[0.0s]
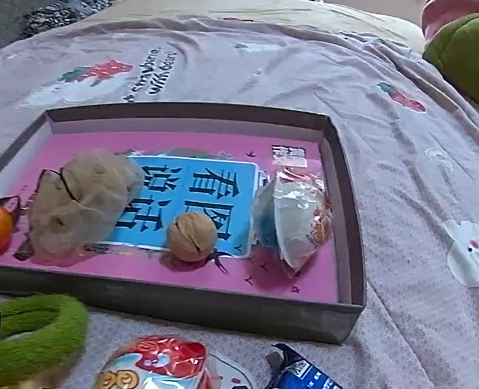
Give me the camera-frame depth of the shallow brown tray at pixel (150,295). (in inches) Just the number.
7.5
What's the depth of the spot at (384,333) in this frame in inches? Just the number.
7.8
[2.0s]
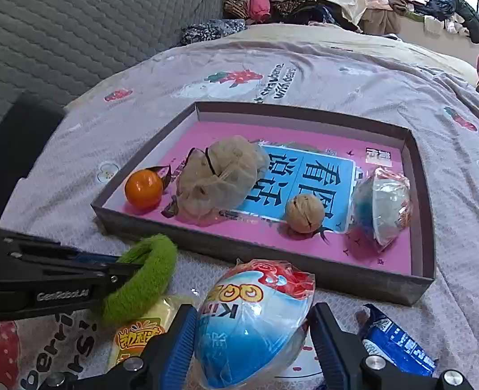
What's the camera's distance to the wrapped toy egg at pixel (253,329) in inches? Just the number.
3.6
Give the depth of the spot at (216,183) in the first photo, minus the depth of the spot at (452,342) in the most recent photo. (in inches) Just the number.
7.0
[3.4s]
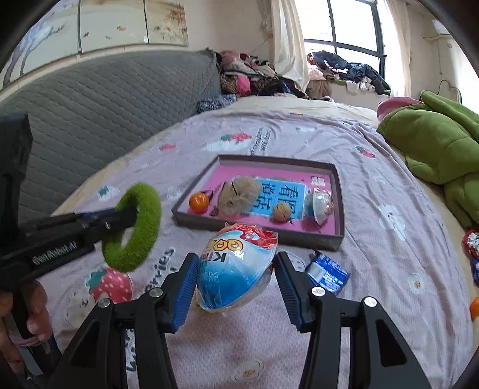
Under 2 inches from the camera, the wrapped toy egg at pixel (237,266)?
nope
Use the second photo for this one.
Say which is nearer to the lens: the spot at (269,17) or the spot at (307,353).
spot at (307,353)
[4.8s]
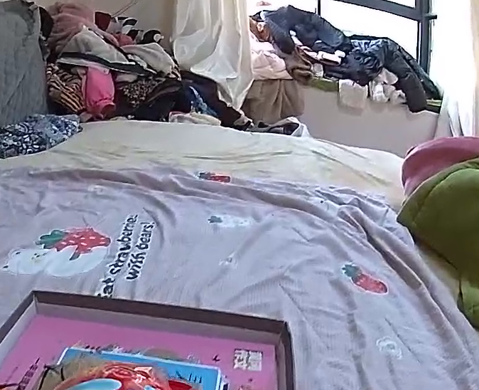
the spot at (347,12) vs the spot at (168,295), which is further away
spot at (347,12)
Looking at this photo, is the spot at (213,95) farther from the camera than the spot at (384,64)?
nope
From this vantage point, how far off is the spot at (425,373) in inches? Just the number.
17.9
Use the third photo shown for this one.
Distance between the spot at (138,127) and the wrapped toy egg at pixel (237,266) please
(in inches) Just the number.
38.5
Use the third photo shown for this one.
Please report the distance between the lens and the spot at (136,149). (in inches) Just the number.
28.6
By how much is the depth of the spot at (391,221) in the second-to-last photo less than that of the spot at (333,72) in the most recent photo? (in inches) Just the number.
101.2
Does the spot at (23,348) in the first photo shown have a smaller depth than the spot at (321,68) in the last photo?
yep
